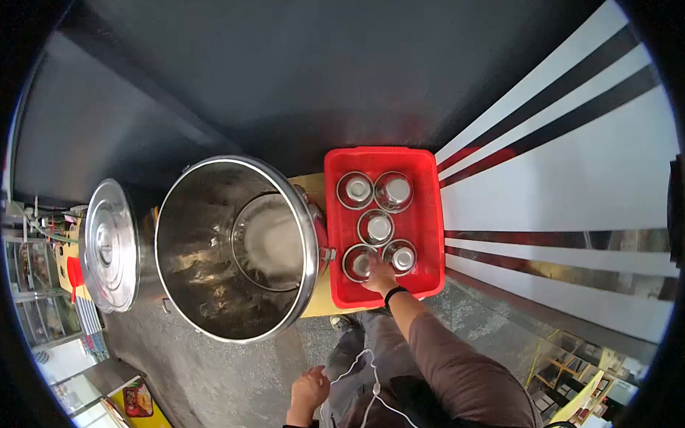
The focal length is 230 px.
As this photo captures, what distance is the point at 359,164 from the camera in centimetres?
84.0

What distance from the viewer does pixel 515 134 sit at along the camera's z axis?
327mm

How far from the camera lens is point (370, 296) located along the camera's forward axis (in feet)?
2.63

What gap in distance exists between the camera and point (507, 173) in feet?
1.22

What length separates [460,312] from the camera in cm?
126.6

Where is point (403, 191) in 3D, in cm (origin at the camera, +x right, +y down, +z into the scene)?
(23.2, -8.5, 83.4)

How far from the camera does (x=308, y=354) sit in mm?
1264

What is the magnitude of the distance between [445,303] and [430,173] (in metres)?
0.94

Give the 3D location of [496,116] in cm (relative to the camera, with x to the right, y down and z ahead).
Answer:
(34.5, -21.7, 38.2)

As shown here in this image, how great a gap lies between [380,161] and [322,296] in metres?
0.64

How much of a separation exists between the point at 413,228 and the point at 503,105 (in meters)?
0.62

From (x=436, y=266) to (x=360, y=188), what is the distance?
415 mm

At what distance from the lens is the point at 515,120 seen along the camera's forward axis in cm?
32.0

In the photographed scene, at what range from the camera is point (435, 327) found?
35.4 cm

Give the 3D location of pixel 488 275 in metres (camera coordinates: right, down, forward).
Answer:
(0.388, 0.165, 0.492)

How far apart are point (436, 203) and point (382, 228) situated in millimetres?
227

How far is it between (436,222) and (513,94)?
554mm

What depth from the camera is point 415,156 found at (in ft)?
2.63
